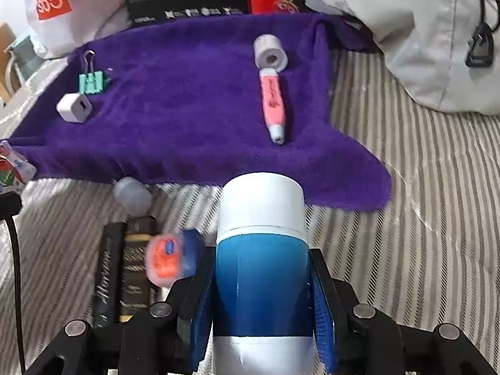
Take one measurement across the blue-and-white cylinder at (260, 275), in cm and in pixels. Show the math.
Actual size ~ 3.3 cm
Endpoints: (215, 275), (310, 275)
Size in pixels = 310 - 215 = 95 px
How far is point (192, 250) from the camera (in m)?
0.159
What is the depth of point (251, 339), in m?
0.082
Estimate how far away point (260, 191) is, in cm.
10.4
